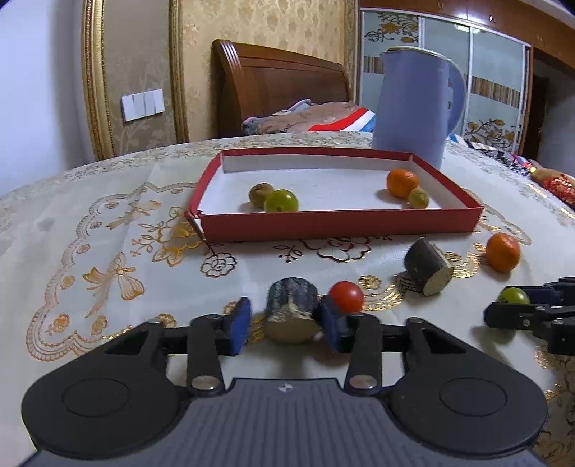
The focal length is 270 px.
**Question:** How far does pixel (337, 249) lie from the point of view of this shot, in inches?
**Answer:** ~9.7 in

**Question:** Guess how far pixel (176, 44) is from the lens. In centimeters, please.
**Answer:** ~76.0 cm

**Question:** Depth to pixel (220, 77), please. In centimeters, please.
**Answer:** ~109.6 cm

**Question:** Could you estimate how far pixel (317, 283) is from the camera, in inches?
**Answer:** ~8.3 in

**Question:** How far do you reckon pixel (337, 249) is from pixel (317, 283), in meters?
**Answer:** ~0.051 m

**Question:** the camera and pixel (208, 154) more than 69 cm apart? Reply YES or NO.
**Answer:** NO

